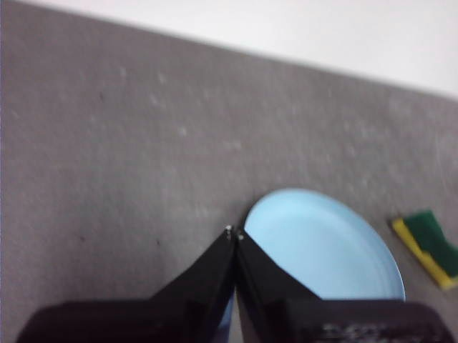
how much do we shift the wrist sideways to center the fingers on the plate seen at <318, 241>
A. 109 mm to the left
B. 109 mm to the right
B
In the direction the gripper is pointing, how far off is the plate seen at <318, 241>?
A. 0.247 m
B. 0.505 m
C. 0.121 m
A
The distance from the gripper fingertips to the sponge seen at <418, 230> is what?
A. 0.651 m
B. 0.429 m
B
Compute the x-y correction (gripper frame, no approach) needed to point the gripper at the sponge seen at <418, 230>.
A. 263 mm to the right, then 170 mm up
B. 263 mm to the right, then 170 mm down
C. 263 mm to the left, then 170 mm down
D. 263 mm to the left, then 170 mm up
B
